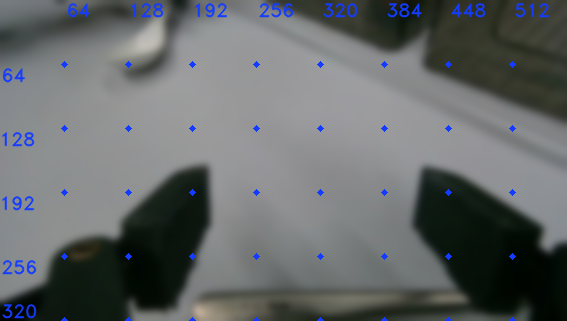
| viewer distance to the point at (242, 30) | 250mm. |
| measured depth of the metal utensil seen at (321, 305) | 107mm. |
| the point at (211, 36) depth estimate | 250mm. |
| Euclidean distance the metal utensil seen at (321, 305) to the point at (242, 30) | 225mm. |
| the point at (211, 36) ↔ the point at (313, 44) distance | 91mm. |
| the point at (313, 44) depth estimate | 222mm. |
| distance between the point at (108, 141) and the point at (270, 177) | 111mm. |
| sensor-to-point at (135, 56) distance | 204mm. |
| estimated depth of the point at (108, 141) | 182mm. |
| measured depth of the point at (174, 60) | 233mm. |
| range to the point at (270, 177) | 150mm. |
